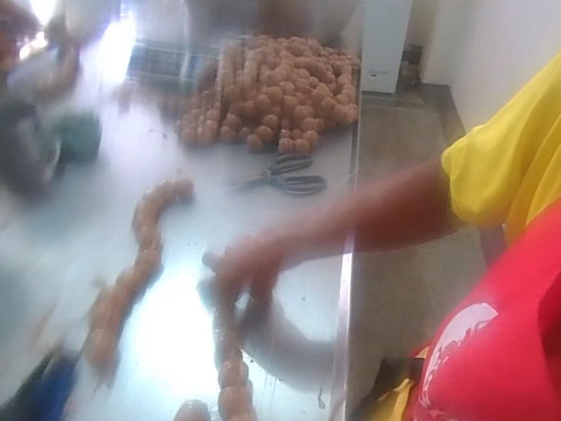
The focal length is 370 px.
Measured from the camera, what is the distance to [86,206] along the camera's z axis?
72.5 cm

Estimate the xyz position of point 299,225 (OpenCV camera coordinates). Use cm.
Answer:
(2.1, 1.7, 42.2)

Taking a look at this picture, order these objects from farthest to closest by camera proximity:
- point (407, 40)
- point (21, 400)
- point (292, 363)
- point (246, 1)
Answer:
point (407, 40) → point (246, 1) → point (292, 363) → point (21, 400)

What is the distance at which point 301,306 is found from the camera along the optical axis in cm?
53.0

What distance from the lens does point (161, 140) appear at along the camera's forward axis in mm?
867

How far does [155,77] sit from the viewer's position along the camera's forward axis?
1052 millimetres

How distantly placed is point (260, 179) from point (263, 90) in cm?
22.3

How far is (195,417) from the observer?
40.4 cm

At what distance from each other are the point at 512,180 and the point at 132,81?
102.2 cm

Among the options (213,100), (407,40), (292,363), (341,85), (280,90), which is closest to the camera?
(292,363)

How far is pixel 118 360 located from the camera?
0.46 metres

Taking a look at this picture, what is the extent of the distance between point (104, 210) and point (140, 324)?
315 mm

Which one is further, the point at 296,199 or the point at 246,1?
the point at 246,1

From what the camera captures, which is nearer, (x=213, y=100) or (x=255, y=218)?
(x=255, y=218)

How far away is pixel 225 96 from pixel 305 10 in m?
0.58

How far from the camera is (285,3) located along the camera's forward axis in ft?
3.69

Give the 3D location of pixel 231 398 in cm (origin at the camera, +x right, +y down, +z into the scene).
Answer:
(-5.3, 20.5, 41.0)

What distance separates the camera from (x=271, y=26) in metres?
1.26

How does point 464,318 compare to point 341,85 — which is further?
point 341,85

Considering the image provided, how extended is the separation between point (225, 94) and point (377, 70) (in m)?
1.84

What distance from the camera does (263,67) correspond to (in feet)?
2.79

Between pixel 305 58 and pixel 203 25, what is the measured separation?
459 mm

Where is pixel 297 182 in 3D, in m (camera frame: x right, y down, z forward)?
(0.034, -0.054, 0.734)
